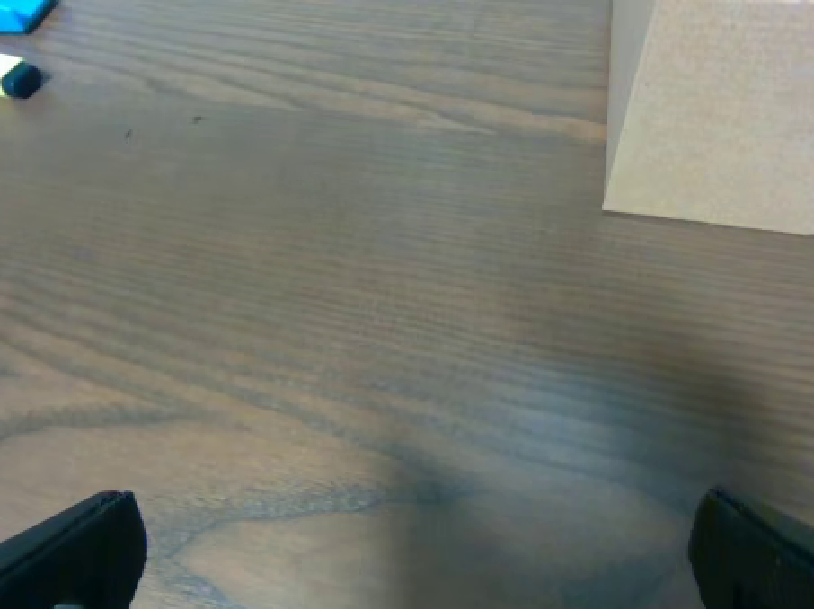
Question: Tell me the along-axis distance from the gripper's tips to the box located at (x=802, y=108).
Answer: The box located at (x=802, y=108) is 0.142 m ahead.

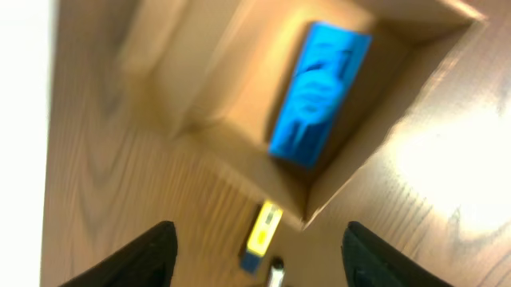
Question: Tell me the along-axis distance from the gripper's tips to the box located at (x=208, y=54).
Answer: The box located at (x=208, y=54) is 0.161 m ahead.

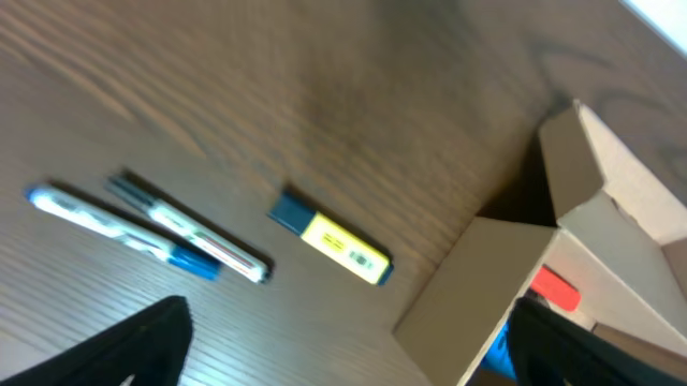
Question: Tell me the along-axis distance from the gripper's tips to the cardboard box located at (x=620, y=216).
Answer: The cardboard box located at (x=620, y=216) is 0.222 m ahead.

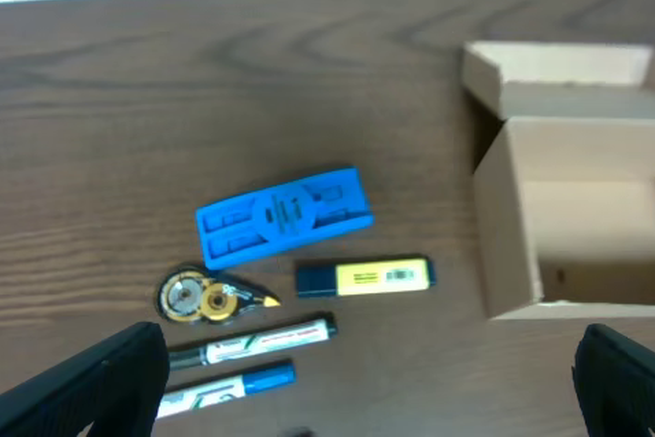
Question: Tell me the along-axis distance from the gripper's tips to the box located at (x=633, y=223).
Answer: The box located at (x=633, y=223) is 0.289 m ahead.

